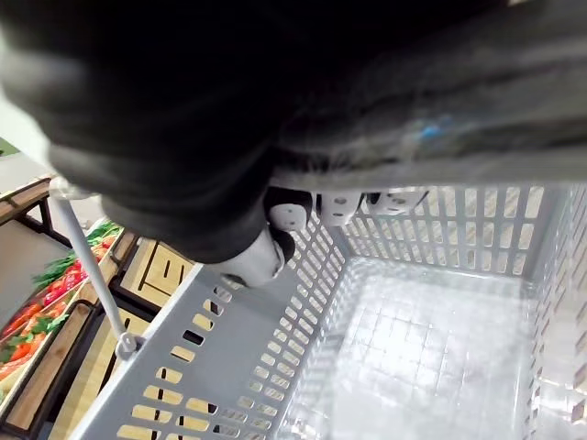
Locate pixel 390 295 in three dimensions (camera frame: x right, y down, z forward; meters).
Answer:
(0.117, 0.074, 0.315)

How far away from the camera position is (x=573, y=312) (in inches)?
5.47

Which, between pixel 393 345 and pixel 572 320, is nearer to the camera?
pixel 572 320

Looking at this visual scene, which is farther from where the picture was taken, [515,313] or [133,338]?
[515,313]

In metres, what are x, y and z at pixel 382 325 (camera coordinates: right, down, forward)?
(0.103, 0.102, 0.298)

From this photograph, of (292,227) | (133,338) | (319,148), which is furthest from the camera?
(133,338)

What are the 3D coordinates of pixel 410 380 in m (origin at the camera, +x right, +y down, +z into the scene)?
(0.115, 0.140, 0.258)

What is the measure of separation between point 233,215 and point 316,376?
28.1 cm

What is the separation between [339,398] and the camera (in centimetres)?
27.4

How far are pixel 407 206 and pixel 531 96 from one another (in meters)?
0.065

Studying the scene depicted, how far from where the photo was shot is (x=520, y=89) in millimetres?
42

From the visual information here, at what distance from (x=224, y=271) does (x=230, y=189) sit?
0.042 m

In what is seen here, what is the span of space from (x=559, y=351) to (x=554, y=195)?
0.108m

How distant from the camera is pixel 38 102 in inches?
1.75

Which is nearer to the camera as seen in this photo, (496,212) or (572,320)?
(572,320)

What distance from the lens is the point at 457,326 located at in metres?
0.267

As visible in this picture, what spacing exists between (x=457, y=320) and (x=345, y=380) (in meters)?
0.125

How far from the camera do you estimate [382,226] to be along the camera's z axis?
0.310 meters

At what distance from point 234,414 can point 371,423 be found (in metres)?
0.124

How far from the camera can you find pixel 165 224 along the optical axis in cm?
6.8

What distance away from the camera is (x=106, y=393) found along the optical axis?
0.142 m

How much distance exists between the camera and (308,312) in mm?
304

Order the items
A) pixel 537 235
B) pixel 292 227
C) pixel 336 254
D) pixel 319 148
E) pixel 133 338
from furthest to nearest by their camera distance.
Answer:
pixel 336 254, pixel 537 235, pixel 133 338, pixel 292 227, pixel 319 148
